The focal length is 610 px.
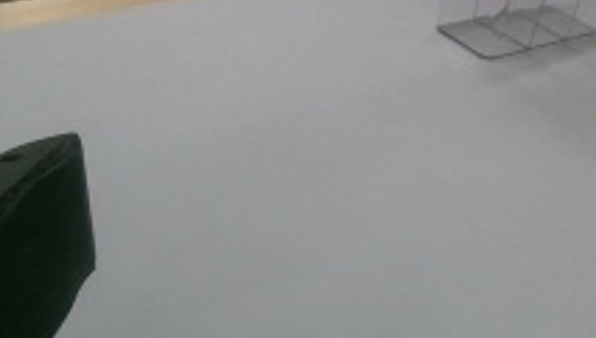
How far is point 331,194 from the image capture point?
11.56 inches

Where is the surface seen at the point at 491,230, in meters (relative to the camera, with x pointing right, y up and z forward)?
(0.089, -0.028, 0.282)

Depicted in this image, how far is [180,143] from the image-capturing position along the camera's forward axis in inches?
12.49

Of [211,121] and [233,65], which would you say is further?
[233,65]

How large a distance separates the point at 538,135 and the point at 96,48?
0.279 m

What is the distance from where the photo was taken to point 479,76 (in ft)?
1.301

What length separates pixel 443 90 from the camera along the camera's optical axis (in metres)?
0.380

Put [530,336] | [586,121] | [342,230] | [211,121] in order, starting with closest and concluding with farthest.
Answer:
[530,336]
[342,230]
[211,121]
[586,121]

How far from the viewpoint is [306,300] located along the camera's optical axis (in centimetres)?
24.3

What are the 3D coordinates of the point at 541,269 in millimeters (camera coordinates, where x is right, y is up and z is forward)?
(106, -43, 265)

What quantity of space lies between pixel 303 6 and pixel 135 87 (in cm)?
16.8

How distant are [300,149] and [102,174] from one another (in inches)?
3.94

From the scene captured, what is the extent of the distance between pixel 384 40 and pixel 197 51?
134mm

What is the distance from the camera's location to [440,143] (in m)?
0.334

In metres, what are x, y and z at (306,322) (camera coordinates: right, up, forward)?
(0.003, -0.058, 0.235)

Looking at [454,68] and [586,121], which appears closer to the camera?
[586,121]

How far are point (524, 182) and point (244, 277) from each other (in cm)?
15.5

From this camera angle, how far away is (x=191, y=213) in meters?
0.277

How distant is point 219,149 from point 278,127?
0.038 meters

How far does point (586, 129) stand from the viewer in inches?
13.95

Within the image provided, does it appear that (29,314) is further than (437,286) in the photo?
No

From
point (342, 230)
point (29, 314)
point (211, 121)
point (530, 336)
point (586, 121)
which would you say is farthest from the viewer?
point (586, 121)

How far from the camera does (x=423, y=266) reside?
26.1cm
